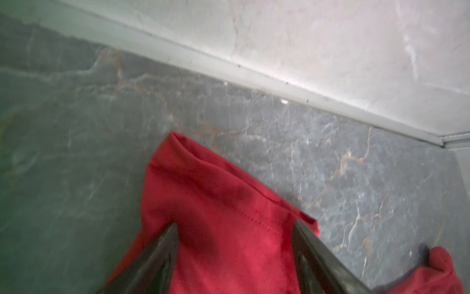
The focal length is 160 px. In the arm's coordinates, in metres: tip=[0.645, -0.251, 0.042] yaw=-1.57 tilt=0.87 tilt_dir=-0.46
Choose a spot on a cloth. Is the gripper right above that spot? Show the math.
Cloth: at (234, 219)
Spot straight below the gripper: (227, 232)
Offset right in the picture ≈ 0.004 m
Offset up in the picture ≈ 0.007 m
Picture right, in the arm's axes = (cos(yaw), sin(yaw)) = (cos(-1.57), sin(-1.57)) = (0.001, -1.000)
Picture up, in the arm's axes = (-sin(yaw), cos(yaw)) = (1.000, 0.001)
Move = offset right × picture right + offset up × picture up = 0.004 × (0.001, -1.000) + 0.007 × (1.000, 0.001) = (0.007, -0.004) m
New position = tip + move = (0.645, -0.251) + (0.007, -0.004) = (0.652, -0.255) m
Length of the move = √(0.007² + (-0.004)²) = 0.008 m
Lined up (within 0.02 m)? 0.008 < 0.02, so yes
